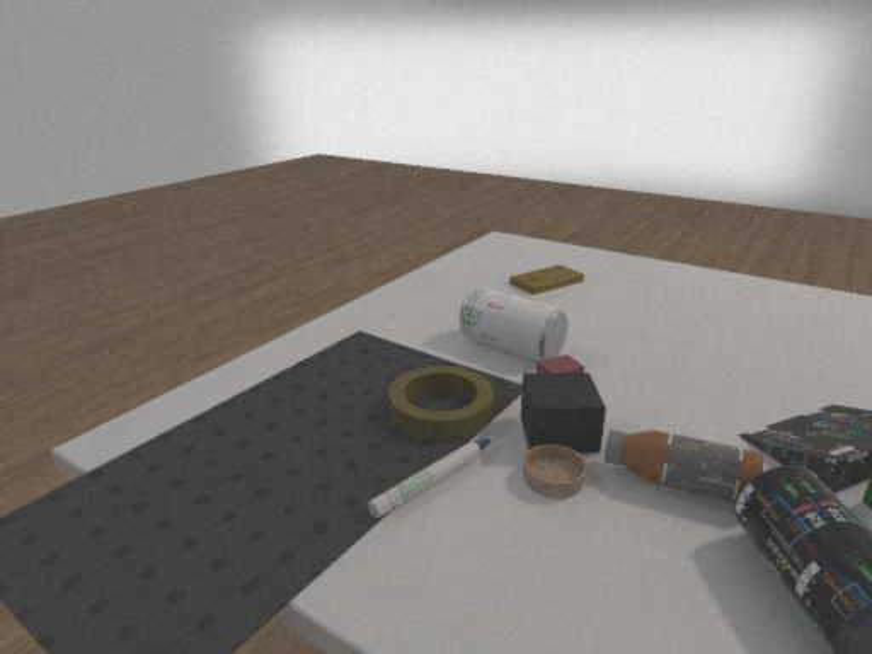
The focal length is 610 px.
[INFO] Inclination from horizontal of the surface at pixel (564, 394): 0 degrees
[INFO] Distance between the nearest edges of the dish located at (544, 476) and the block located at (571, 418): 0.8 cm
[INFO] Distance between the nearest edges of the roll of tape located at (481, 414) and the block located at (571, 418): 2.9 cm
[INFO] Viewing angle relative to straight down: 65 degrees
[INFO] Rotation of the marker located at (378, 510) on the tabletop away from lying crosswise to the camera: 43 degrees
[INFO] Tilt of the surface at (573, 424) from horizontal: 90 degrees
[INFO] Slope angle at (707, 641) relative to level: 0 degrees
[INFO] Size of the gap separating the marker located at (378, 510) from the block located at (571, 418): 3.2 cm
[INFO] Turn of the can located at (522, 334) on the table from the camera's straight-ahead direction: 52 degrees
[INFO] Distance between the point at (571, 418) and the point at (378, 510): 19.2 cm
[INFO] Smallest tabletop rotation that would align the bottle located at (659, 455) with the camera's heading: 66 degrees
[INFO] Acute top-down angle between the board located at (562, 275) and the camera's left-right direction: 32 degrees
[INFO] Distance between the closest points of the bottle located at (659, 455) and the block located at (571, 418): 0.7 cm
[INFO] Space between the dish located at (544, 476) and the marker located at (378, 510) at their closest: 4.0 cm
